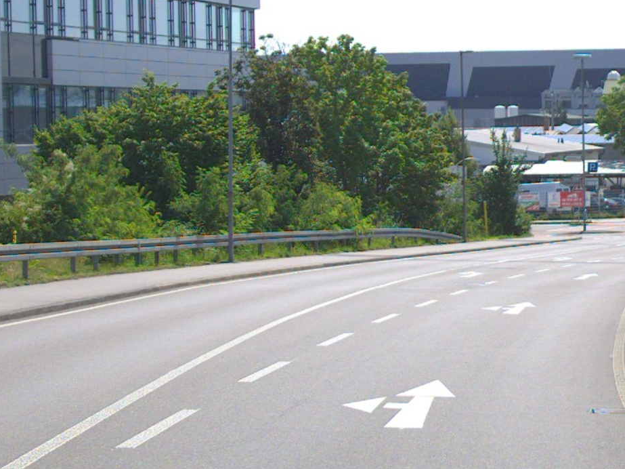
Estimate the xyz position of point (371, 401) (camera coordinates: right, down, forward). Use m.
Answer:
(0.47, 1.32, 18.46)

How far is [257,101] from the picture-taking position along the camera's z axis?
7156 centimetres

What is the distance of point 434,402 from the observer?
60.8 feet

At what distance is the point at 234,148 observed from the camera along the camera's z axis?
2811 inches

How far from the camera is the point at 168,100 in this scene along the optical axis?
230 feet

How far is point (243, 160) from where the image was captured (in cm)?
7141

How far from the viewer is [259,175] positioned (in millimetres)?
73102

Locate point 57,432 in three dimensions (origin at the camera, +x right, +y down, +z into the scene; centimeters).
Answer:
(-172, 132, 1574)

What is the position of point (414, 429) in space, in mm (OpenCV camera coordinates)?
(712, 1349, 16155)

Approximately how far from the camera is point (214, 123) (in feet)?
229

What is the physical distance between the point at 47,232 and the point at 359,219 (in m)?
27.8

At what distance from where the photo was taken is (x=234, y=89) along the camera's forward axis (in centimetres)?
7183

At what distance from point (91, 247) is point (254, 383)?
95.1 ft

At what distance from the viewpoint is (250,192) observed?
7005 centimetres
